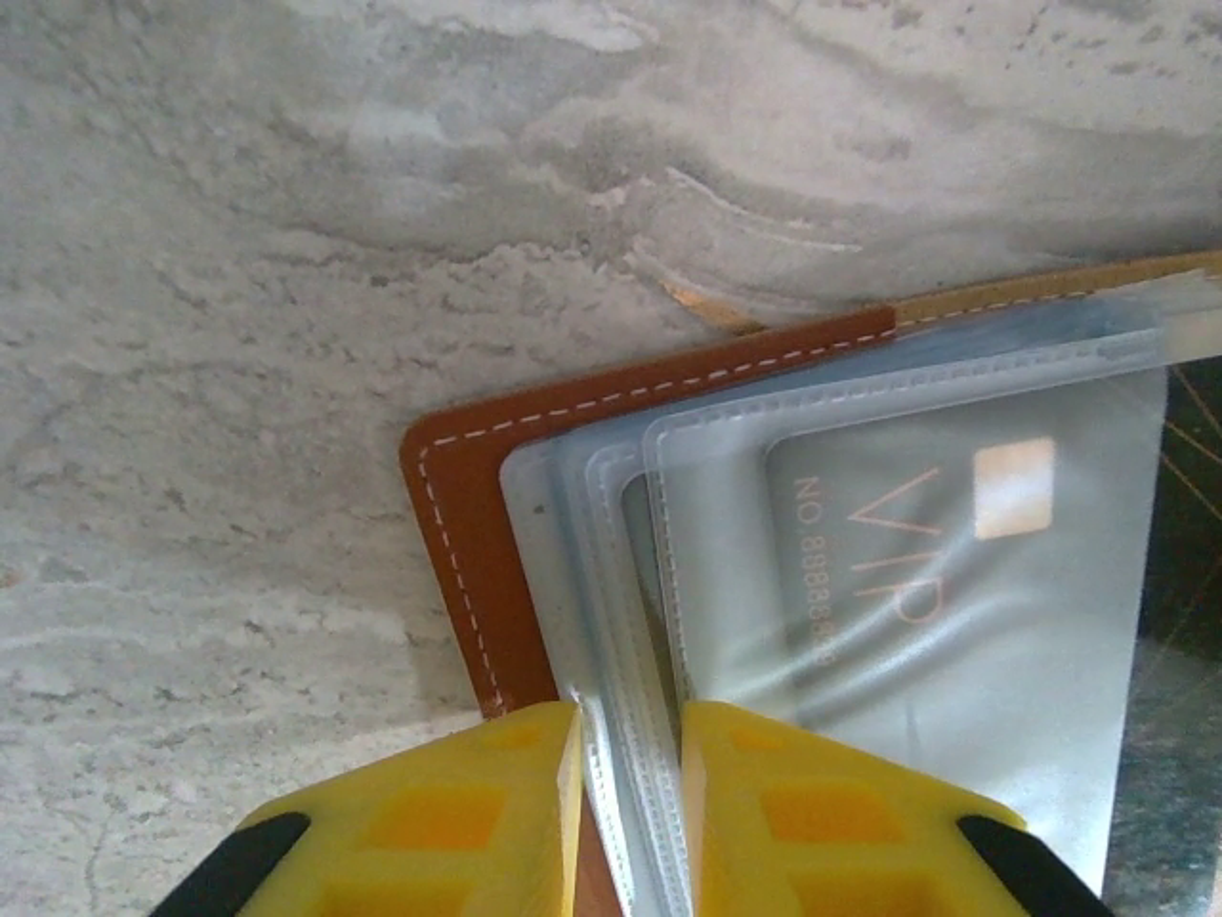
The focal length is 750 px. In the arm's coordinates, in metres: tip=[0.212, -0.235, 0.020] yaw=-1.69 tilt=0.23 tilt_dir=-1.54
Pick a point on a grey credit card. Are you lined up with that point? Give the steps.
Grey credit card: pixel (955, 612)
Spot straight below the gripper: (630, 741)
Gap right in the picture ≈ 0.038 m
Gap up in the picture ≈ 0.017 m
Picture right, in the arm's axes = (cos(yaw), sin(yaw)) = (cos(-1.69), sin(-1.69)) = (-0.119, -0.993)
Picture up, in the arm's axes = (-sin(yaw), cos(yaw)) = (0.993, -0.119)
Move = gap right × picture right + gap up × picture up = 0.038 × (-0.119, -0.993) + 0.017 × (0.993, -0.119) = (0.012, -0.040) m
Target = tip + move = (0.212, -0.235) + (0.012, -0.040) = (0.224, -0.275) m
Distance to move = √(0.012² + (-0.040)²) = 0.042 m
Lined up (within 0.02 m)? 0.042 ≥ 0.02, so no
